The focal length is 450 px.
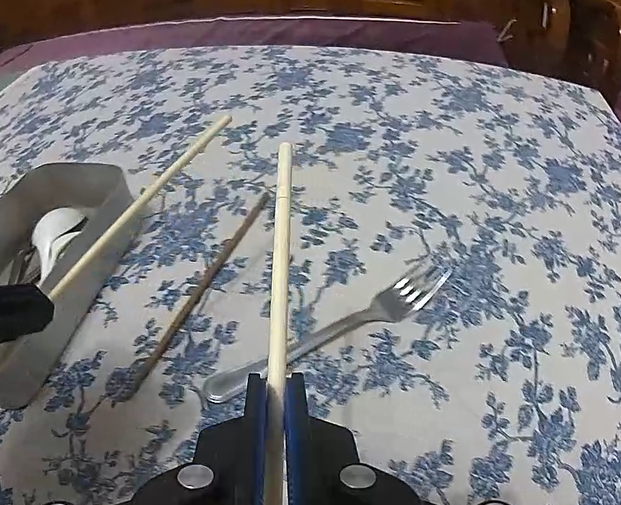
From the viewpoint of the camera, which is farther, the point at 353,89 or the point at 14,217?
the point at 353,89

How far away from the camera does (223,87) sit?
0.564m

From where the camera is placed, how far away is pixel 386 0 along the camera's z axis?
1114mm

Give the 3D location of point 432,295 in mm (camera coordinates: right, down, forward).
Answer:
(86, 29, 305)

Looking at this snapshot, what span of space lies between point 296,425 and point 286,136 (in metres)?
0.398

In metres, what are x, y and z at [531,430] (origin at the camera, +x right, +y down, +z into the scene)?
(0.135, 0.104, 0.230)

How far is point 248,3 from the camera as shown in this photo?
121.0 centimetres

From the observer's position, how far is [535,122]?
48.1cm

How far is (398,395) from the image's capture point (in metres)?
0.253

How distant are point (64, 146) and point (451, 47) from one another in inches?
34.27

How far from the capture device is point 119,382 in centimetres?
26.3

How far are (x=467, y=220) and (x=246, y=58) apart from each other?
452 millimetres

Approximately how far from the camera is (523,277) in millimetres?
314

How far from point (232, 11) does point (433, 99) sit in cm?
99.0

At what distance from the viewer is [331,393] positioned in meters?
0.256

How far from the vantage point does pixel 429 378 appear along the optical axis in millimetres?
260

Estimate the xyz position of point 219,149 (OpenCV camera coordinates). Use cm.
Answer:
(-9.3, -10.8, 44.9)

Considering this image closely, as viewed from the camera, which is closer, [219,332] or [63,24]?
[219,332]

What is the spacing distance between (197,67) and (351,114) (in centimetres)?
28.3

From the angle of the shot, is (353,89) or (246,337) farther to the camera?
(353,89)

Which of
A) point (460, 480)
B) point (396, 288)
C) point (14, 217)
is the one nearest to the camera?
point (460, 480)

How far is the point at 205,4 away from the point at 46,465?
1.389 meters

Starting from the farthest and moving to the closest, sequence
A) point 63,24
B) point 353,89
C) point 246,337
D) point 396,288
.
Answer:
1. point 63,24
2. point 353,89
3. point 396,288
4. point 246,337
